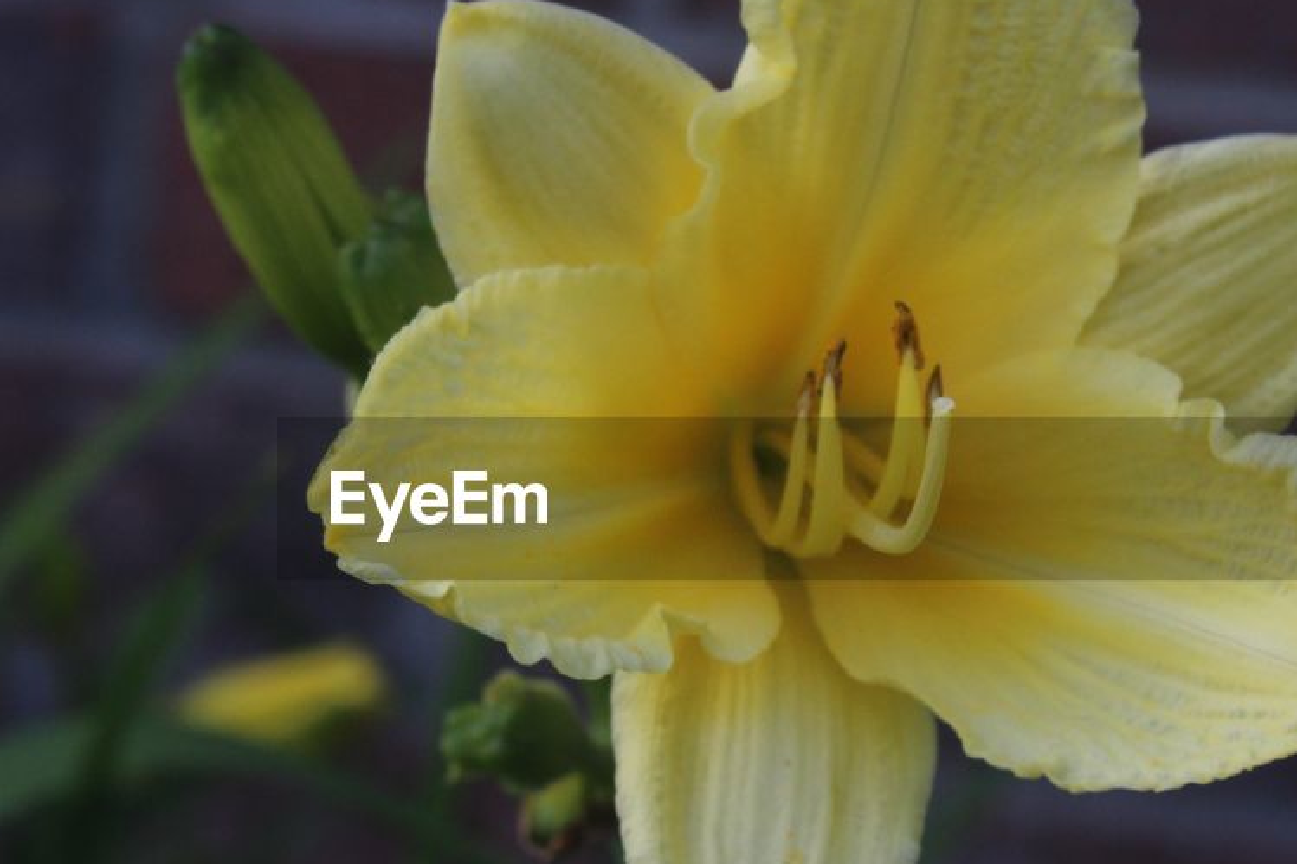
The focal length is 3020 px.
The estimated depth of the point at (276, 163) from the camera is 220 millimeters.
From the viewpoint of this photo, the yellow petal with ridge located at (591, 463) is 215 millimeters away.
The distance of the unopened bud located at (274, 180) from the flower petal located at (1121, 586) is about 68 millimeters.
